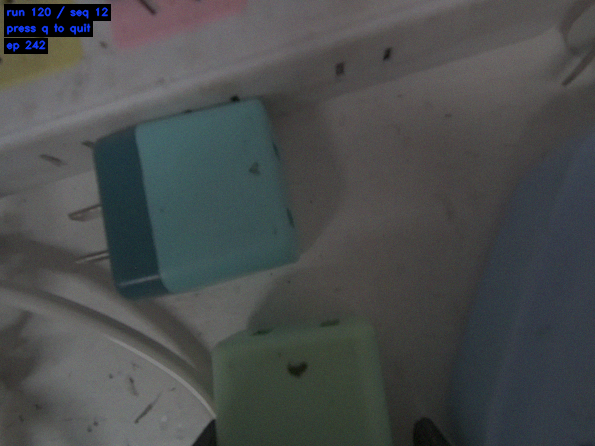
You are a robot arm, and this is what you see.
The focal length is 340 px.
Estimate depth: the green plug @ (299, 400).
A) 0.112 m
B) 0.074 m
B)
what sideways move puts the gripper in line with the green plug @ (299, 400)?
0.004 m to the left.
